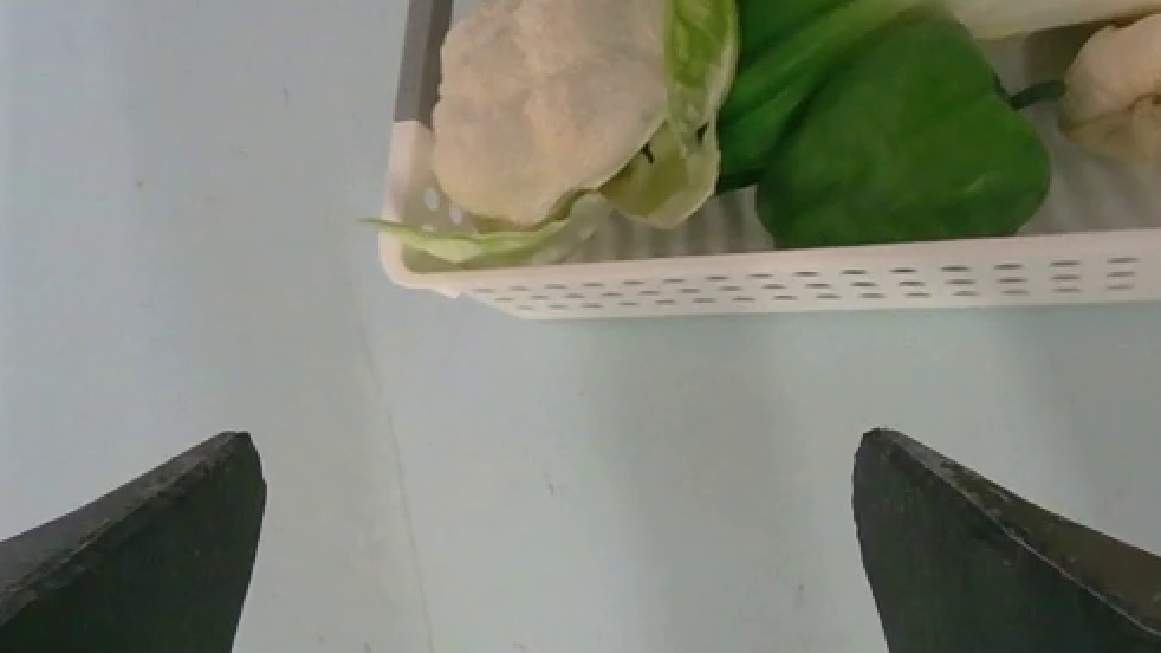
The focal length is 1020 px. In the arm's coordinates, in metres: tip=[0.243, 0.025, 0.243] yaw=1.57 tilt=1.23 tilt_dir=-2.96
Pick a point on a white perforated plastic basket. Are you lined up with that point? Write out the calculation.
White perforated plastic basket: at (920, 270)
Going straight down, the gripper lands at: (864, 564)
Gap right in the picture: about 0.035 m
Gap up in the picture: about 0.080 m
Picture right, in the arm's axes = (cos(yaw), sin(yaw)) = (cos(1.57), sin(1.57)) = (0.001, 1.000)
Picture up, in the arm's axes = (-sin(yaw), cos(yaw)) = (-1.000, 0.001)
Move = gap right * picture right + gap up * picture up = 0.035 * (0.001, 1.000) + 0.080 * (-1.000, 0.001) = (-0.080, 0.035) m
Target = tip + move = (0.243, 0.025) + (-0.080, 0.035) = (0.163, 0.060) m
Length of the move = sqrt((-0.080)^2 + 0.035^2) = 0.087 m
Lined up (within 0.02 m)? 0.087 >= 0.02, so no
